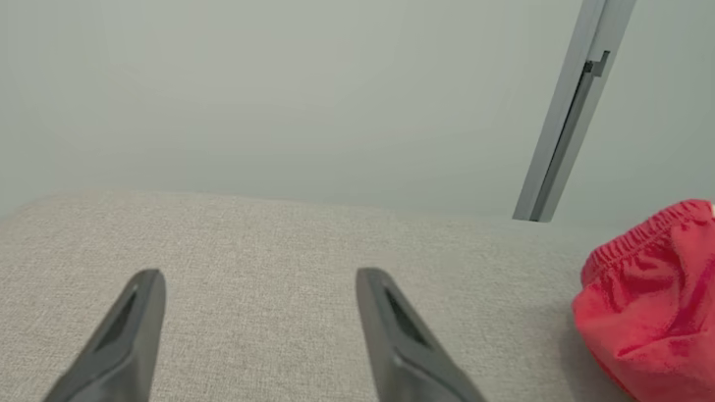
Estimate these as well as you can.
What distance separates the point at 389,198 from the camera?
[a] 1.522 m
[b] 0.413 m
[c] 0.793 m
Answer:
c
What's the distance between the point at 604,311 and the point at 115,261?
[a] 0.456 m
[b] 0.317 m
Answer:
b
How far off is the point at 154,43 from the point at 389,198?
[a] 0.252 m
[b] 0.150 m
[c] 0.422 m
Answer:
c
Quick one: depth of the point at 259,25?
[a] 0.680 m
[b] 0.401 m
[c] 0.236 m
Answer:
a
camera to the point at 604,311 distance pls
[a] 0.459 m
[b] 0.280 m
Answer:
b
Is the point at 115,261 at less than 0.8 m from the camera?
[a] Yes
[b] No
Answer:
a
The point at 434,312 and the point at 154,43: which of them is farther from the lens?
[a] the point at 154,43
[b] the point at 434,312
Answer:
a
